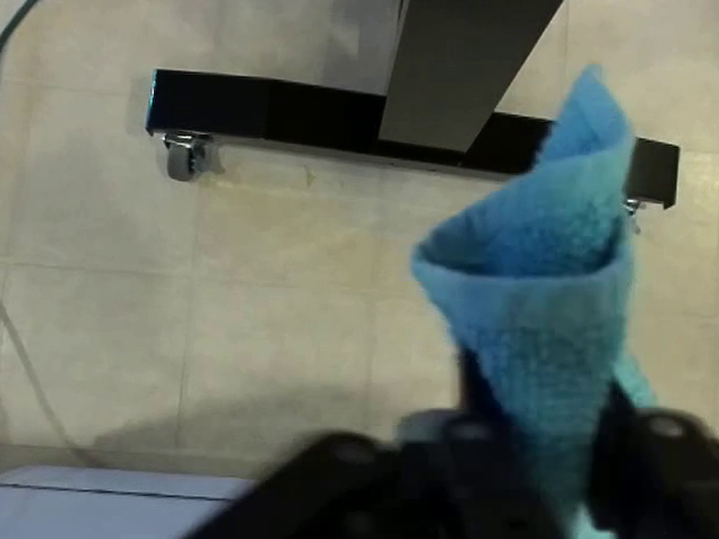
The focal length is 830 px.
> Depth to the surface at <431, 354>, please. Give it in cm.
~107.2 cm.
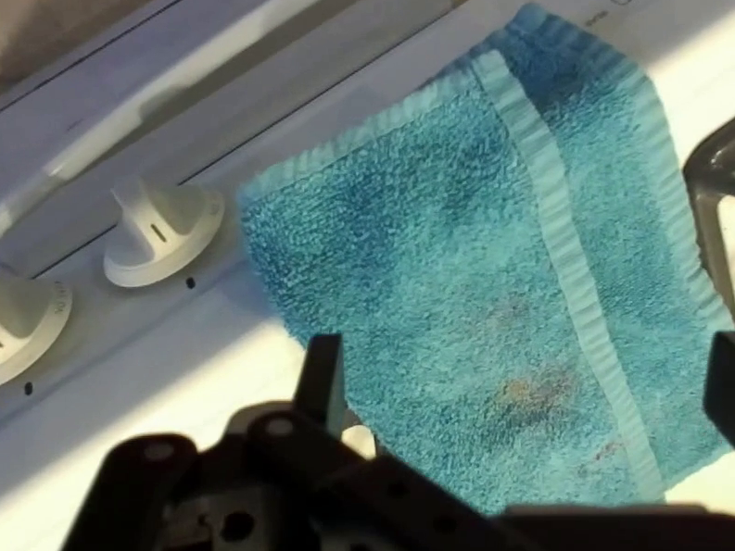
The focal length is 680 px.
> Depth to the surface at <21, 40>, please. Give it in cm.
~102.8 cm.
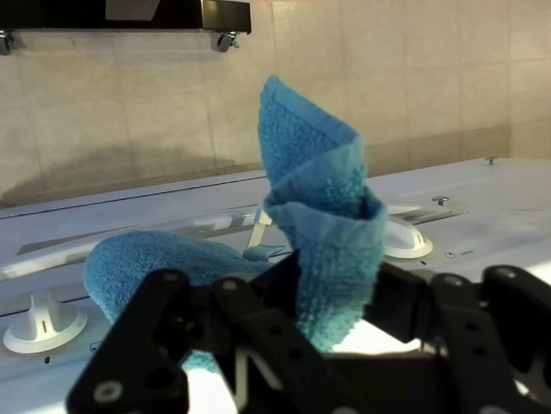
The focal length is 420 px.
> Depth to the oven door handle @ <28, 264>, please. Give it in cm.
~37.3 cm.
